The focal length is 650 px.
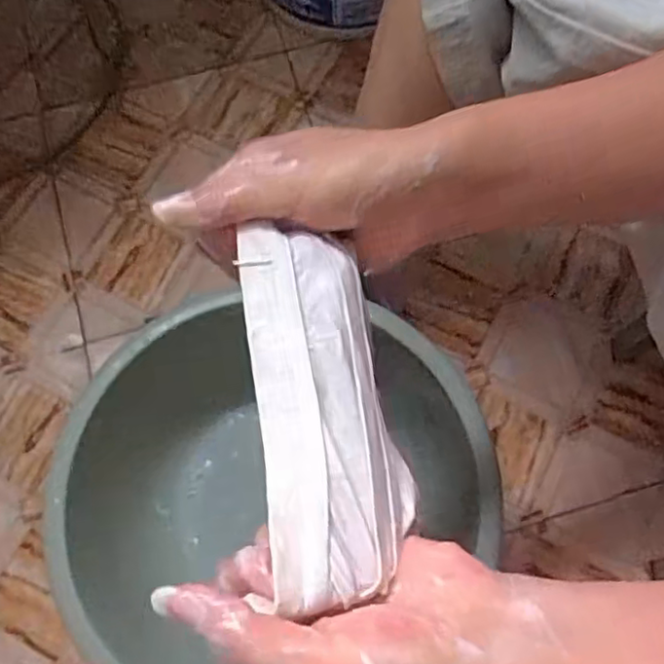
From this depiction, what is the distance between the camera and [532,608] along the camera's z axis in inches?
9.47

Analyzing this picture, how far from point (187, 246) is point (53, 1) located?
0.359 metres

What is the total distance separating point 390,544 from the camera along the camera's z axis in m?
0.266

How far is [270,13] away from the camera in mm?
804

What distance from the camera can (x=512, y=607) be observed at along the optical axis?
0.240 metres

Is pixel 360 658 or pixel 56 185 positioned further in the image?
pixel 56 185

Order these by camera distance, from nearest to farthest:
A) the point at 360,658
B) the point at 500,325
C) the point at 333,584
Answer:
the point at 360,658, the point at 333,584, the point at 500,325

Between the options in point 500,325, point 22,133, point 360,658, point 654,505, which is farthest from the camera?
point 22,133

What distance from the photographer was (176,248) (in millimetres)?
717

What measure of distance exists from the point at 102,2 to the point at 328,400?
0.750 meters

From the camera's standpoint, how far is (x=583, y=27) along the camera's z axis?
1.190ft

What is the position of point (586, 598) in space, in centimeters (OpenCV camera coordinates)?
(9.8, 10.3, 25.0)

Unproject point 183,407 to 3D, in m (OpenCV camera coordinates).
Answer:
(-0.143, 0.072, 0.622)

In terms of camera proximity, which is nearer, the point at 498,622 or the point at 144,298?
the point at 498,622

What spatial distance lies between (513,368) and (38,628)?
513 millimetres

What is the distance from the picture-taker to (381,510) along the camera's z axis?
268 mm

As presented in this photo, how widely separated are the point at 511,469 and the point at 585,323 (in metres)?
0.173

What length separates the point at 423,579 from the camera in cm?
25.3

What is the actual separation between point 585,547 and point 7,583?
21.07 inches

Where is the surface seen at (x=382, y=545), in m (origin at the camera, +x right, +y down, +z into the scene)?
(0.020, 0.086, 0.262)

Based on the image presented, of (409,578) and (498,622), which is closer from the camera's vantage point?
(498,622)

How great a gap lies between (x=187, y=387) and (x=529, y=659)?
45.5 centimetres

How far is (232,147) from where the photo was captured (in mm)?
764
